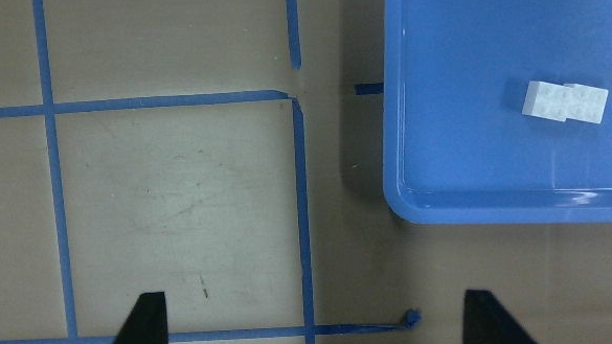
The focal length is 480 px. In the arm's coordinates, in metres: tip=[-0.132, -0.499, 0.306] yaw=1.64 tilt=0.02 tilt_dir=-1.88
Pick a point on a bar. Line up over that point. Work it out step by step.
Bar: pixel (564, 101)
Spot straight below the gripper: (298, 149)
Error right in the image ≈ 0.242 m
Error up in the image ≈ 0.045 m
Image right, in the arm's axes = (cos(yaw), sin(yaw)) = (cos(1.64), sin(1.64)) = (-0.069, 0.998)
Image up, in the arm's axes = (-sin(yaw), cos(yaw)) = (-0.998, -0.069)
Move = error right · image right + error up · image up = 0.242 · (-0.069, 0.998) + 0.045 · (-0.998, -0.069) = (-0.062, 0.238) m
Goal = tip + move = (-0.132, -0.499) + (-0.062, 0.238) = (-0.194, -0.261) m
Distance to move = √((-0.062)² + 0.238²) = 0.246 m
Lined up already (within 0.02 m)? 0.246 ≥ 0.02, so no
